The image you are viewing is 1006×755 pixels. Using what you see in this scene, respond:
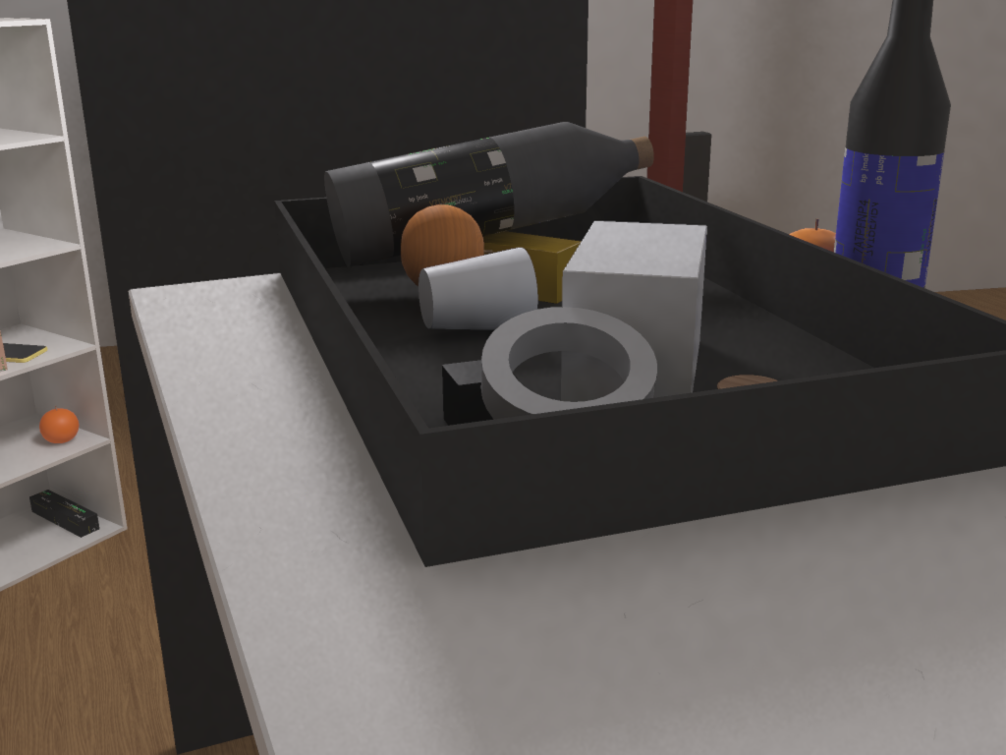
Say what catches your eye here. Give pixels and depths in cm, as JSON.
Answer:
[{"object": "cup", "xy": [478, 291], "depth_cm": 84.3}]

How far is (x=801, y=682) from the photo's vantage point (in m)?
0.45

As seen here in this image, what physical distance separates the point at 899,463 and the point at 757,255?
1.178 ft

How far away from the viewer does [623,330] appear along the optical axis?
681 mm

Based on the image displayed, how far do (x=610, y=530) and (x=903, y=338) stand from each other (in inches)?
12.73

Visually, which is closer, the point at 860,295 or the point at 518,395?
the point at 518,395

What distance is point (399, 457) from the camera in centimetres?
57.7

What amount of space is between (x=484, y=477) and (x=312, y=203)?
595 mm

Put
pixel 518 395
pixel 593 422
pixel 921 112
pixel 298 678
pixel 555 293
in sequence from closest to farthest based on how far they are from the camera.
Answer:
pixel 298 678, pixel 593 422, pixel 518 395, pixel 921 112, pixel 555 293

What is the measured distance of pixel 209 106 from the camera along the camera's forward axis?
1286mm

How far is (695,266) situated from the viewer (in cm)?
71.2

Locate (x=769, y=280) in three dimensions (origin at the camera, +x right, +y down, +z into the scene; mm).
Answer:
(235, -85, 930)

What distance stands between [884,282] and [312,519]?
45.7 cm

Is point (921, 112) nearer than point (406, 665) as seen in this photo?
No

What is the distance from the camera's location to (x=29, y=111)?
6.384 ft

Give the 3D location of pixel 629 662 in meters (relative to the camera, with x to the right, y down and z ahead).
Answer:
(0.056, 0.126, 0.469)

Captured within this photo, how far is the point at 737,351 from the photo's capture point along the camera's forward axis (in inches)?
33.09

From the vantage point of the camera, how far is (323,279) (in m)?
0.78
